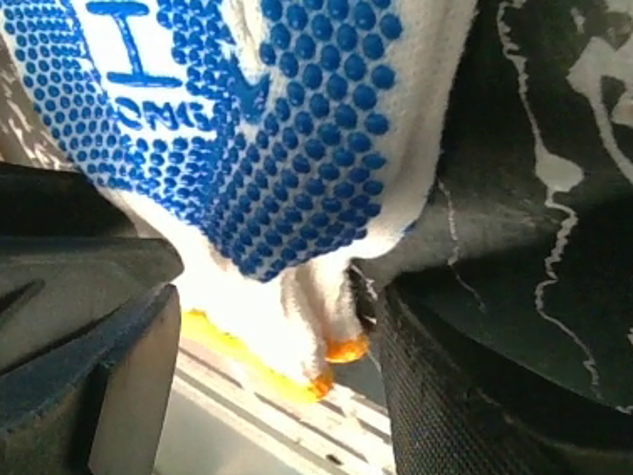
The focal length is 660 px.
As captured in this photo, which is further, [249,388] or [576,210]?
[249,388]

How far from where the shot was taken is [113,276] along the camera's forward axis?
0.171m

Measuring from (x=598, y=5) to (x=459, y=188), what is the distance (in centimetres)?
4.2

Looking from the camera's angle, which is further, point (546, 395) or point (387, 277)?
point (387, 277)

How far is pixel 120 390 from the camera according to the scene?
0.093 m

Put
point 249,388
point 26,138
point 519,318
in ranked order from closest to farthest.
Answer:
point 519,318, point 26,138, point 249,388

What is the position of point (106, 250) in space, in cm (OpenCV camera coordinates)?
(-5.4, 0.3, 16.7)

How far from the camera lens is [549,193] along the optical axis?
0.100 metres

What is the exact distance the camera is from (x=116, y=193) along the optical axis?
175mm

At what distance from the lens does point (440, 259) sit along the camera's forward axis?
0.129 meters

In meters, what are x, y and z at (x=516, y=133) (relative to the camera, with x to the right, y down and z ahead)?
(0.029, -0.015, 0.096)

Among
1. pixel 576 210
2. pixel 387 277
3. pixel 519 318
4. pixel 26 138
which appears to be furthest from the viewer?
pixel 26 138

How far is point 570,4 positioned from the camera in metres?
0.077

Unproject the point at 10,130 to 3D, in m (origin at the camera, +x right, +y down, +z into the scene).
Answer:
(-0.127, -0.045, 0.266)

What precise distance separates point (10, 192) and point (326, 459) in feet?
0.553

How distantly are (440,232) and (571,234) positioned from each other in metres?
0.027

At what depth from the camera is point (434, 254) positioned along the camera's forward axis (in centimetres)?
13.0

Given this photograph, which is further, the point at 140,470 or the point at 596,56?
the point at 140,470

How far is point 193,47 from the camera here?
0.112m

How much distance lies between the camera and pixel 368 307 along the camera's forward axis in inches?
6.39

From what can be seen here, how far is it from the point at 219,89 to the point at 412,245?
0.160 feet

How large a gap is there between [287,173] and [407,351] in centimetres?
3.7
